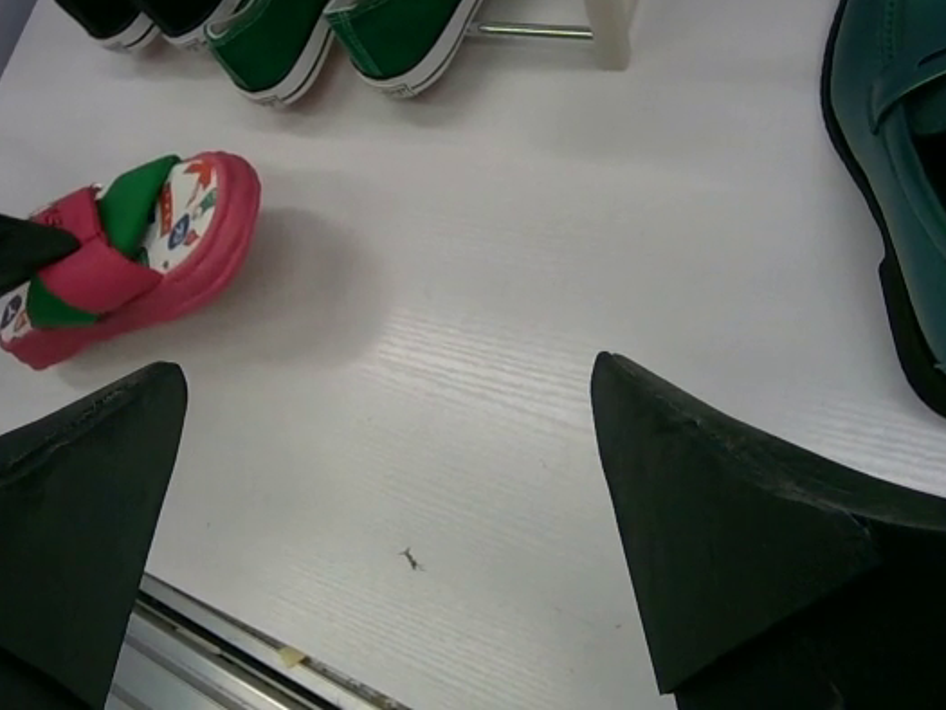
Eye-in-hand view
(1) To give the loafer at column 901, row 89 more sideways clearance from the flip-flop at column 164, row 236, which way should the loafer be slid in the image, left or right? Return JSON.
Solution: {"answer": "right"}
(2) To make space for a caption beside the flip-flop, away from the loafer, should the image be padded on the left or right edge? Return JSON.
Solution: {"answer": "left"}
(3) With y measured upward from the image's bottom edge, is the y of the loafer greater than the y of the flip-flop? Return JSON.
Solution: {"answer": "yes"}
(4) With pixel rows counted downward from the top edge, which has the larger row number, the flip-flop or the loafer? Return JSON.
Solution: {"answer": "the flip-flop"}
